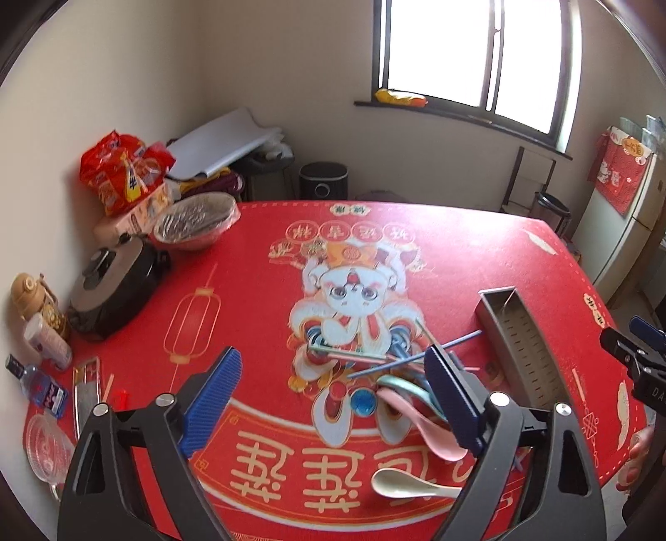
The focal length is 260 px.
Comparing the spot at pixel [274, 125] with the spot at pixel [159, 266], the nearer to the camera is the spot at pixel [159, 266].
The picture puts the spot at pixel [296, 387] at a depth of three hundred nineteen millimetres.
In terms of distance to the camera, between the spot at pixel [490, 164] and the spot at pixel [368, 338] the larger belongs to the spot at pixel [490, 164].
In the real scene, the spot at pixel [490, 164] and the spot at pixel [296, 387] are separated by one thousand five hundred sixty millimetres, point to point.
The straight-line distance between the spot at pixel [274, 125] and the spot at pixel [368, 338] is one thousand one hundred eighty-five millimetres.
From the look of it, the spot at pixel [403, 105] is one thousand twenty-one millimetres from the camera.
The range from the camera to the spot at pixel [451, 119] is one thousand fifty-one millimetres.
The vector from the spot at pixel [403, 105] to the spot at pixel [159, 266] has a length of one thousand two hundred thirty millimetres.
